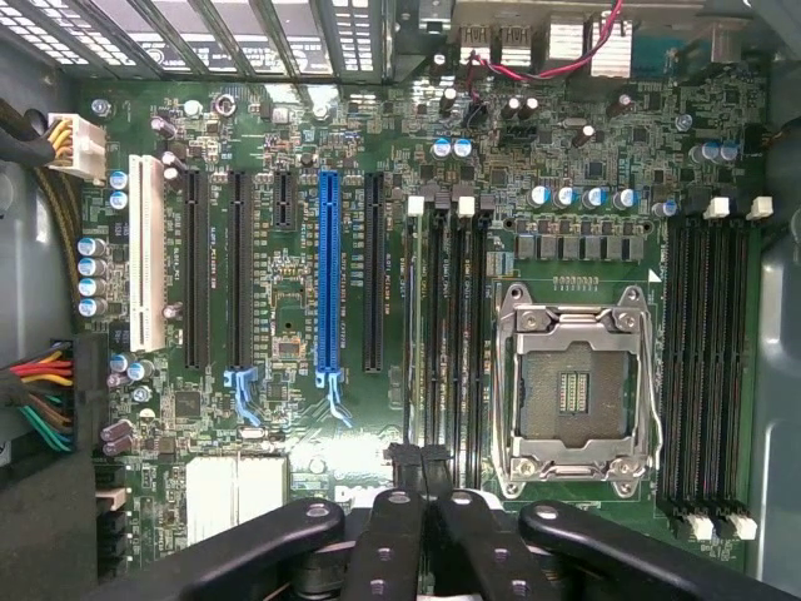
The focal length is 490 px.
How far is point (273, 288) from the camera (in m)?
0.231
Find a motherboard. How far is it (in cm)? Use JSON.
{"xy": [421, 262], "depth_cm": 23.1}
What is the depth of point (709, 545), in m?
0.244
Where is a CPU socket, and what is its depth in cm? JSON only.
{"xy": [573, 397], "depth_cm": 23.5}
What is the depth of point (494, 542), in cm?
8.9
